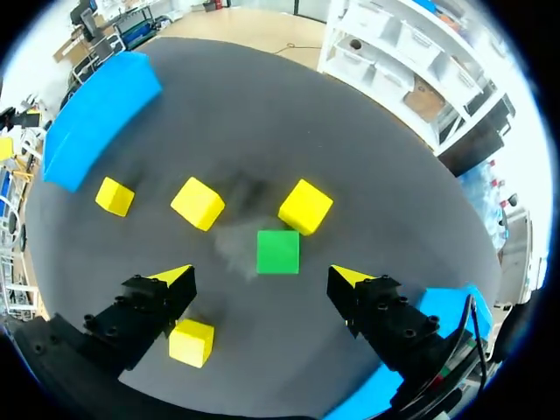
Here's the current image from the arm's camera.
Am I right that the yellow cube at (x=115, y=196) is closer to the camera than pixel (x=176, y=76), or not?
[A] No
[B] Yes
B
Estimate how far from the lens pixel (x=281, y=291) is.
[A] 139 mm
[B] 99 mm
A
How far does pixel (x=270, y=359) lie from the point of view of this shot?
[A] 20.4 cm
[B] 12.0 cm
B
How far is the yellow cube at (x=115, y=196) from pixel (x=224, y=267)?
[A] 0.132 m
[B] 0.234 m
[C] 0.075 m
A
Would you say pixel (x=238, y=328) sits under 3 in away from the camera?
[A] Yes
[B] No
B
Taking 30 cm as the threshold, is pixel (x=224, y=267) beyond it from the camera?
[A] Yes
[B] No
B
